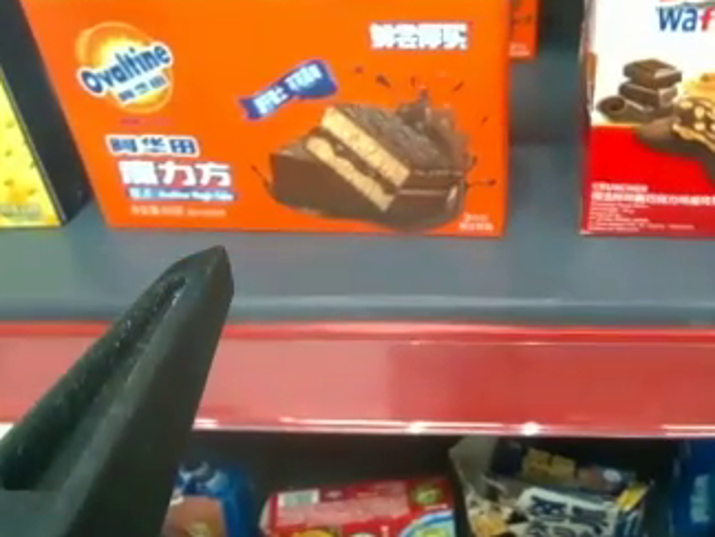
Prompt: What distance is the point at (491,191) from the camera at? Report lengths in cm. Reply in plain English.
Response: I'd estimate 28.8 centimetres.

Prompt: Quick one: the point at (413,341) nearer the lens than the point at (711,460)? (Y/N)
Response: Y

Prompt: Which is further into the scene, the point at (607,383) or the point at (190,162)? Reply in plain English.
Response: the point at (190,162)

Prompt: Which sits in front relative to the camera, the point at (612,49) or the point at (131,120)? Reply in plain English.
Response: Closer: the point at (612,49)

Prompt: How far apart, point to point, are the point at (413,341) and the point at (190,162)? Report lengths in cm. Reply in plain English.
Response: Just about 12.2 centimetres.

